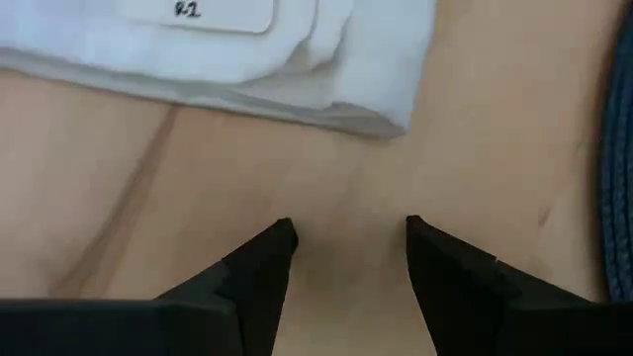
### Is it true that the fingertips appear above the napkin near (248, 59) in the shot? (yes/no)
No.

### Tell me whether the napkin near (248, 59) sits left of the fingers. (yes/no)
Yes.

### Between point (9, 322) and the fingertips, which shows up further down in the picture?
Point (9, 322).

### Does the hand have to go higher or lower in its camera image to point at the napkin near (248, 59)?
Up.

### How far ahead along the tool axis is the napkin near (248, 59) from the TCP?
Roughly 0.9 cm.

